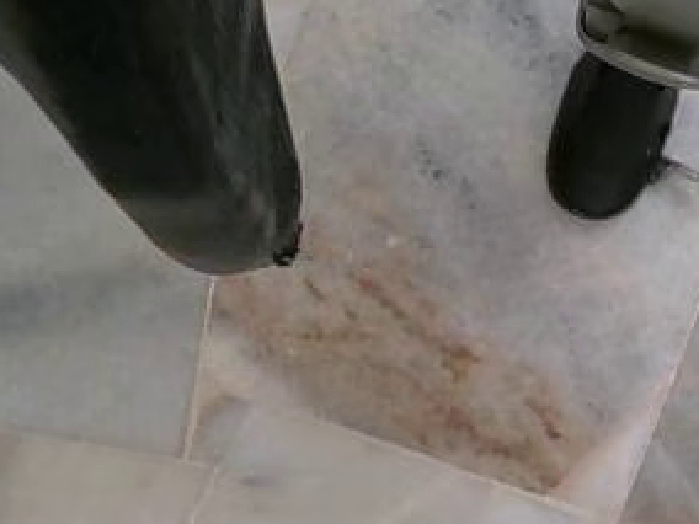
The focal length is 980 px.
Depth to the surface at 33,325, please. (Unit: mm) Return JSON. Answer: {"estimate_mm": 696}
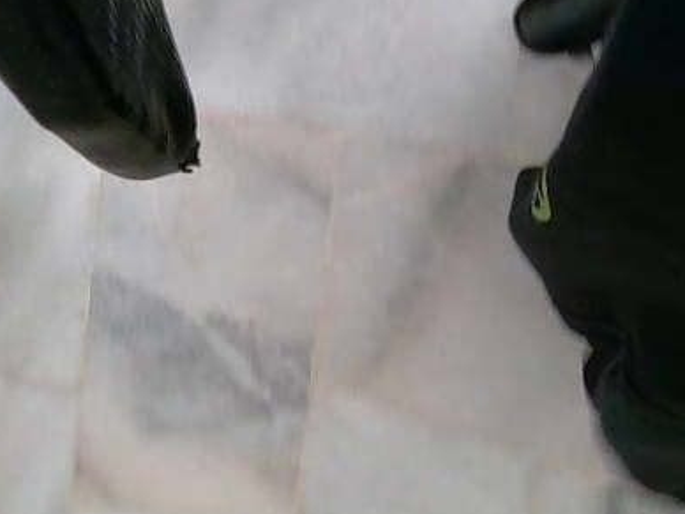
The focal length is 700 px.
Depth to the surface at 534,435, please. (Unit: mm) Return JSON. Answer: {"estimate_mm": 677}
